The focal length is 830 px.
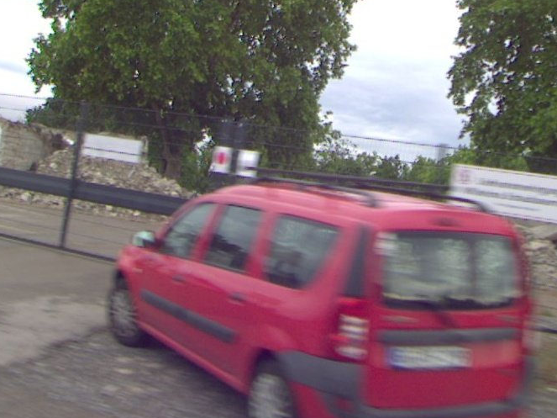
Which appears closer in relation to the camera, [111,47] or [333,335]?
[333,335]

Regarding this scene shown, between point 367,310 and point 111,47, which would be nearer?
point 367,310

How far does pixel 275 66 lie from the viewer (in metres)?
56.6

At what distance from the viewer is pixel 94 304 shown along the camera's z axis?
895 cm

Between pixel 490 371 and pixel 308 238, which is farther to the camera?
pixel 308 238

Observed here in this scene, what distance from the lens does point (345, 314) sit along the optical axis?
4560 millimetres

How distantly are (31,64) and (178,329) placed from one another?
52.4m

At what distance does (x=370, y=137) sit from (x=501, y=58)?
1383 inches

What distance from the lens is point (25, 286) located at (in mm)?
9596

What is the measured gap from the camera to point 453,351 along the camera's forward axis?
479 cm

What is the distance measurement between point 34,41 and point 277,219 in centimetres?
4732

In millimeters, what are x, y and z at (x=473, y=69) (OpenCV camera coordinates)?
(9486, -6566, 40451)

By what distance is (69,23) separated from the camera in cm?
4796

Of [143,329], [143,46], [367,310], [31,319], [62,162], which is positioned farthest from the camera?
[143,46]

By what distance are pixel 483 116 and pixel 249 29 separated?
1638cm

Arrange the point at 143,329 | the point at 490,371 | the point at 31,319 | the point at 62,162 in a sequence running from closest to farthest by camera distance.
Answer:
the point at 490,371 → the point at 143,329 → the point at 31,319 → the point at 62,162

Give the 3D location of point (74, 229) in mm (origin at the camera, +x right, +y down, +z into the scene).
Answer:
(-3651, 346, 14824)

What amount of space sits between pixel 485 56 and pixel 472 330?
130 ft

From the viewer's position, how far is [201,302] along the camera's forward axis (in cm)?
601

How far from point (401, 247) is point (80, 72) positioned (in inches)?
2180

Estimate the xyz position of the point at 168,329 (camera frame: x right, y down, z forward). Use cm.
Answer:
(-89, 92, 665)

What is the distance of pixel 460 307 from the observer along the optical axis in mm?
5785

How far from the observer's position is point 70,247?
11.9 metres
